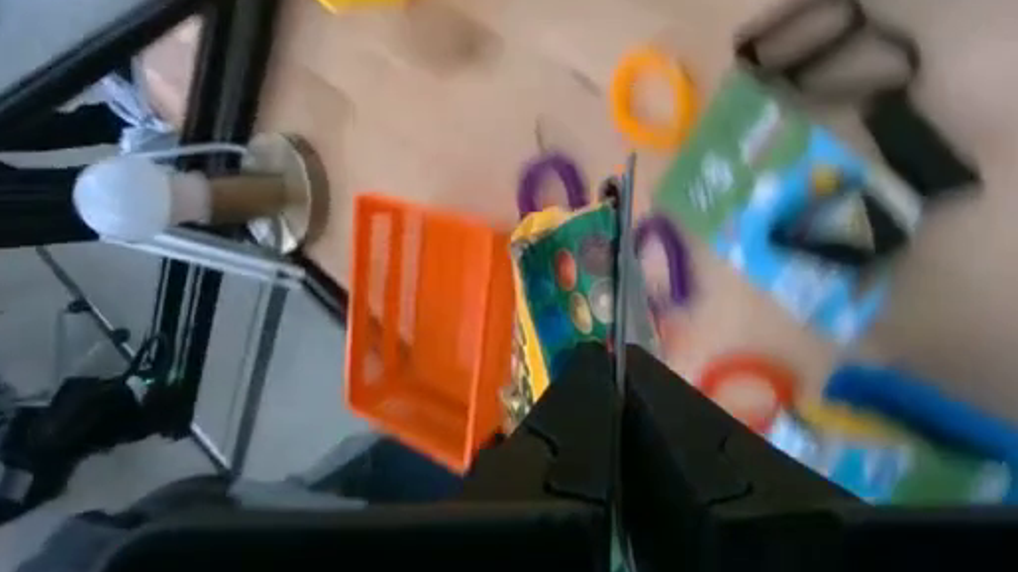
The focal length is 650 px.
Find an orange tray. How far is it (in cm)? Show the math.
Pixel: (432, 287)
Endpoints: (422, 452), (436, 211)
Apparent span = √((436 − 422)² + (452 − 211)²) = 241 px
Physical span ≈ 15.7 cm
Depth = focal length × physical span / apparent span = 650 × 15.7 / 241 = 42.3 cm
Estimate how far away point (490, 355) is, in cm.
37.7
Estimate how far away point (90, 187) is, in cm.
40.1
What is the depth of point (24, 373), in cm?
254.3
